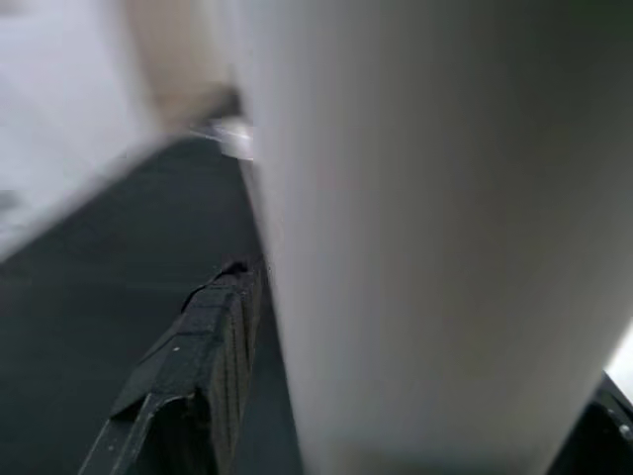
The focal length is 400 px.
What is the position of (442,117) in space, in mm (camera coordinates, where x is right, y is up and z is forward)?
(13, 12, 41)

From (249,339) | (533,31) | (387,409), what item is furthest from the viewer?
(249,339)

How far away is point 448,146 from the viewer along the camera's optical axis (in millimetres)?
43

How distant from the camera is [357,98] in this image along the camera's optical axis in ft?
0.140

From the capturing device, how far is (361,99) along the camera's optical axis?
4.3 centimetres

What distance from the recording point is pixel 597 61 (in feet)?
0.123

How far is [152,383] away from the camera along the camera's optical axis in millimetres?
61

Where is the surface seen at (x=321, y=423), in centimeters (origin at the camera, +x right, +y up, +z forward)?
(0.1, -3.0, 6.4)

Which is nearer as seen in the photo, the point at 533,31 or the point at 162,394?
the point at 533,31

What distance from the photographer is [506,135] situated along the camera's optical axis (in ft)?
0.135

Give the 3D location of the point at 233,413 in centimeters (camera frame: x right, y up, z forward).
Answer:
(-1.5, -3.2, 7.1)

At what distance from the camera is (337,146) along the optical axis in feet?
0.151

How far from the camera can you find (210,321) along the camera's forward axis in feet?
0.235

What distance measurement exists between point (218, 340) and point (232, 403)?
0.013 m

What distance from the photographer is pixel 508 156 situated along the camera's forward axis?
0.139 feet

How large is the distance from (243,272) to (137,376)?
3.2 centimetres

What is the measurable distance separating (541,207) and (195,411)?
0.180ft

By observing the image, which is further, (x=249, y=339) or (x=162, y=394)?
(x=249, y=339)

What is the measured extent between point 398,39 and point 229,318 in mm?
54

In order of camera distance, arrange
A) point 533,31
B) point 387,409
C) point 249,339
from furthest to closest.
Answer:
point 249,339 > point 387,409 > point 533,31

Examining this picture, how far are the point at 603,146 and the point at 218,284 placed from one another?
0.068 metres
